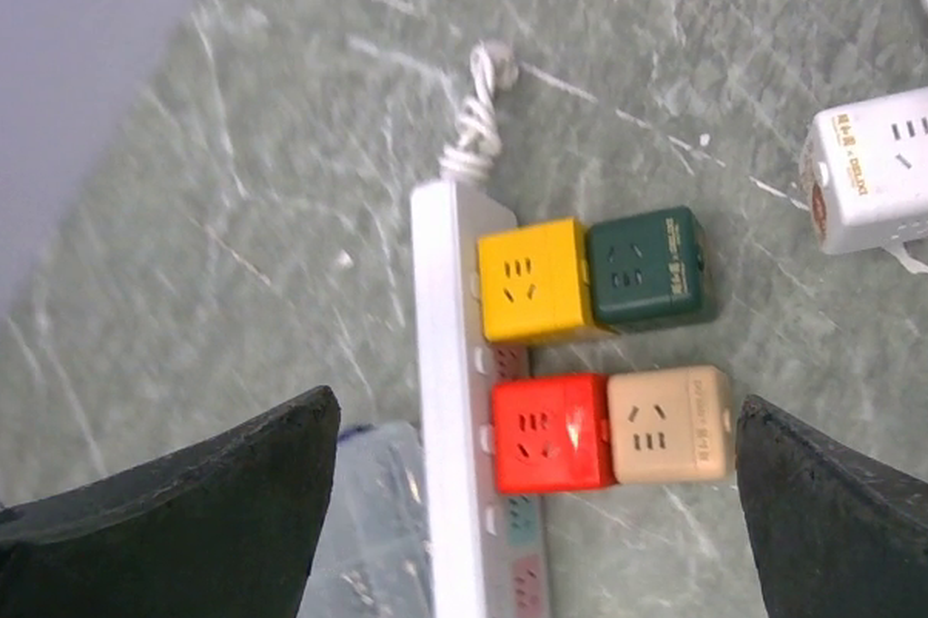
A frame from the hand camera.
Is this statement false or true: the dark green cube at 649,273 is not to the left of the white plug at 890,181?
Answer:
false
In the camera's image, would moving the dark green cube at 649,273 straight to the left head it toward the white plug?
Answer:
no
Going from the top of the image toward the bottom, which do you get to later: the yellow cube at 535,301 or the white plug?
Answer:
the yellow cube
Reading the picture upward from its lower edge, which comes last, the yellow cube at 535,301 or the white plug?
Answer:
the white plug
